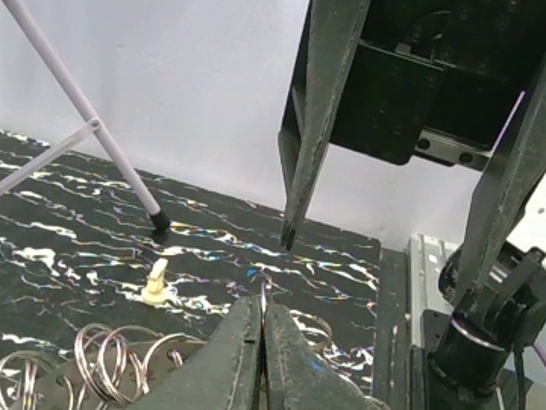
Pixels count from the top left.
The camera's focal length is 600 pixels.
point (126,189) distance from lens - 0.765 meters.
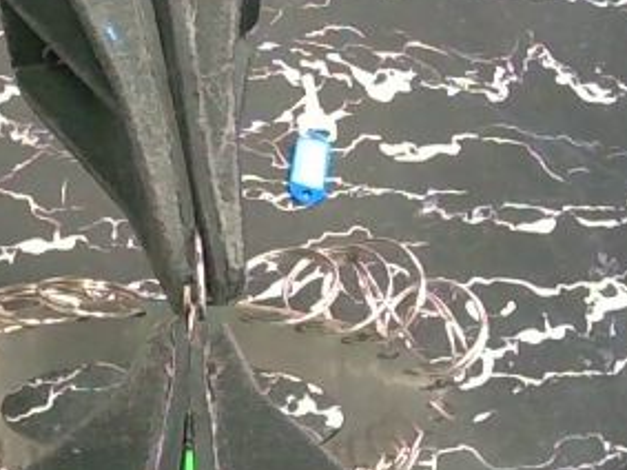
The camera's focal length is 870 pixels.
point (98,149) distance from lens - 0.178 meters.
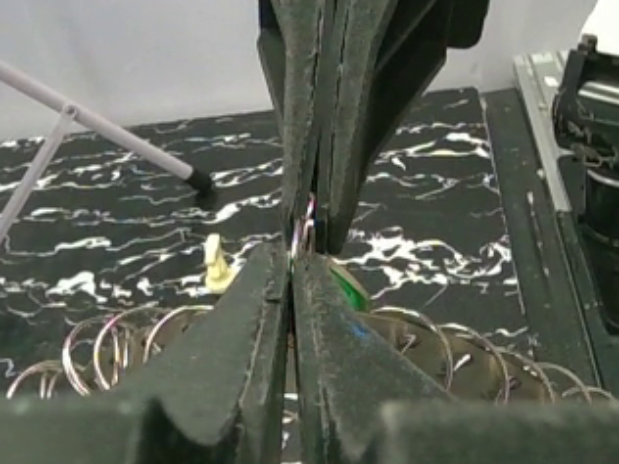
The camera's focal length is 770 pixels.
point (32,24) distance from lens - 0.792 meters.
